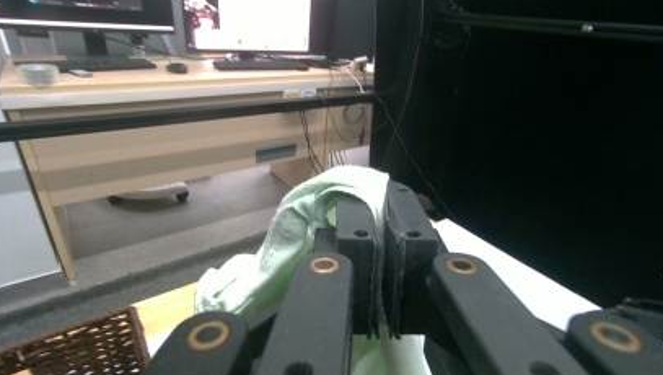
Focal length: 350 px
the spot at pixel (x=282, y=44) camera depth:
185.4 cm
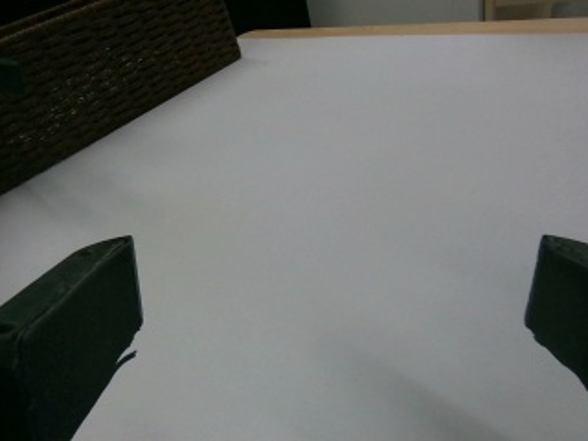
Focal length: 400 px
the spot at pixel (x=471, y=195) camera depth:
21.2 cm
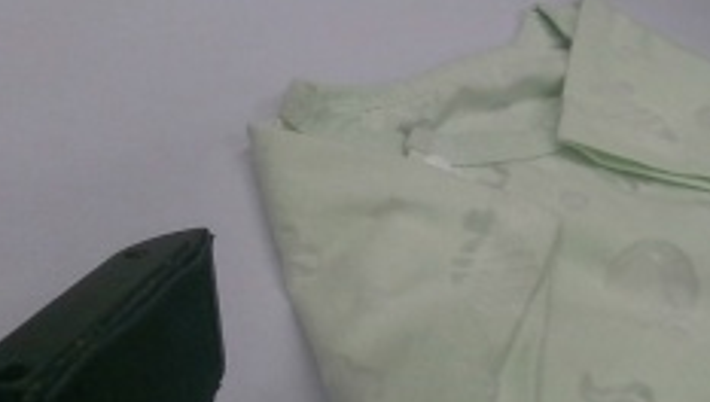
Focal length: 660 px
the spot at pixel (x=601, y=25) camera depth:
24.1 cm
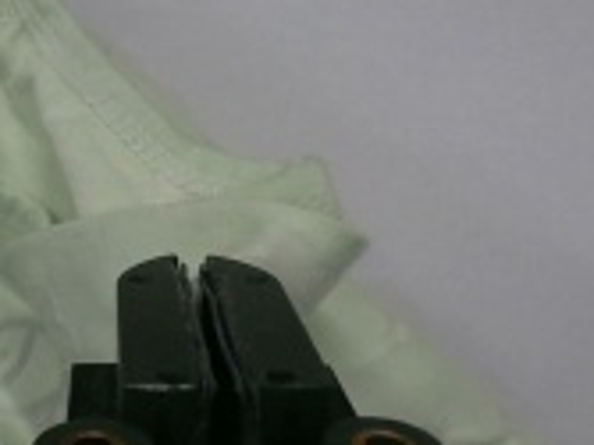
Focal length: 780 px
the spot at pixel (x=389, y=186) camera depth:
19.9 cm
